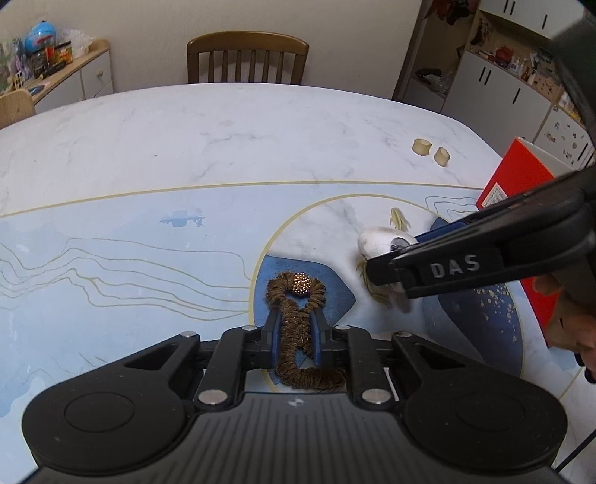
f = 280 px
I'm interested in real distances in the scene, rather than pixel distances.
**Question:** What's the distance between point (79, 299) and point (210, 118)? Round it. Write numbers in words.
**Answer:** Twenty-eight centimetres.

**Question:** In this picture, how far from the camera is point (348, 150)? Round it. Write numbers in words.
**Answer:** Thirty-three centimetres.

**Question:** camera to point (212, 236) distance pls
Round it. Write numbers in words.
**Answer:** Twenty-one centimetres.

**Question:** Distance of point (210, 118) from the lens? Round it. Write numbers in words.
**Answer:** Thirty-three centimetres.

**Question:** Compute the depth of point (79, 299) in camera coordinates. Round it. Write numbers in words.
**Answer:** Fifteen centimetres.

